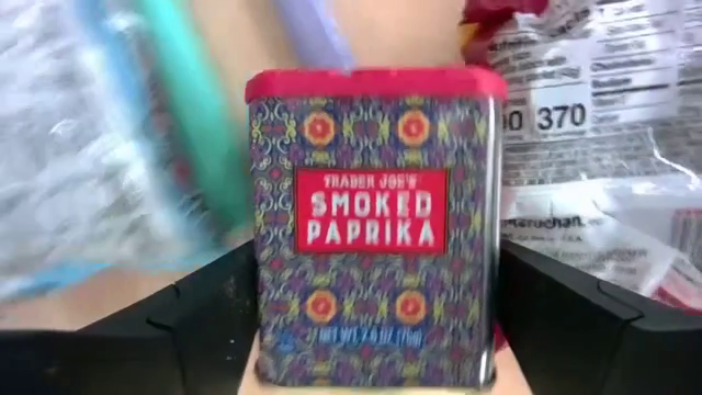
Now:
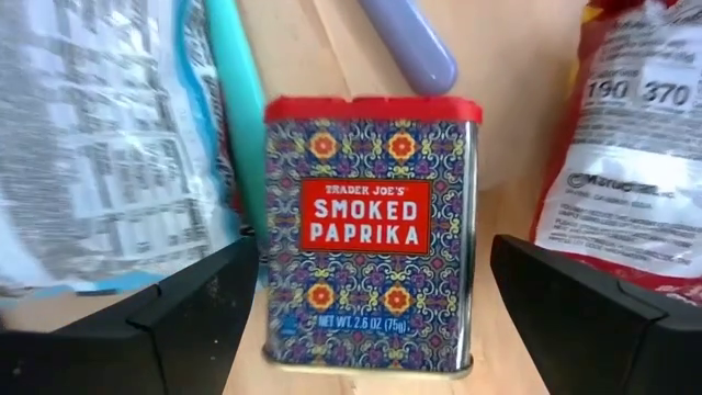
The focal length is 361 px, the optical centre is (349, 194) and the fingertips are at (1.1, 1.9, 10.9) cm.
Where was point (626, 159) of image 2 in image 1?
[540, 196]
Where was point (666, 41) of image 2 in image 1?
[545, 58]
